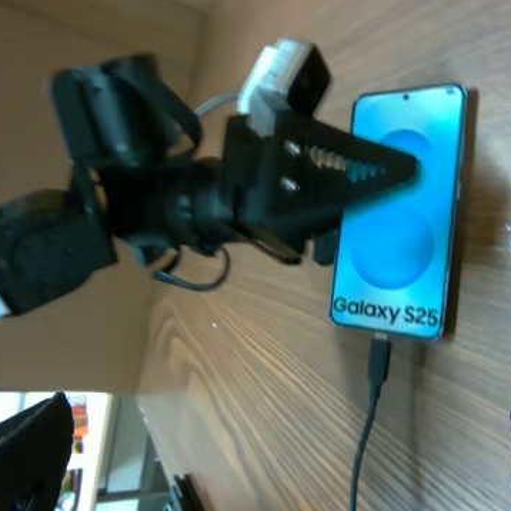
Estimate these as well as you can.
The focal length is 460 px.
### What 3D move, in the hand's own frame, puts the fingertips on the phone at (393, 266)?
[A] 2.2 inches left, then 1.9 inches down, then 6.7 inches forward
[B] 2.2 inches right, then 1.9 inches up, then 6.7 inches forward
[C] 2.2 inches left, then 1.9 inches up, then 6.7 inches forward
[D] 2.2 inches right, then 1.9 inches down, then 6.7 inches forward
D

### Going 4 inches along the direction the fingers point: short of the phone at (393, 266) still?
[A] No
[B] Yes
B

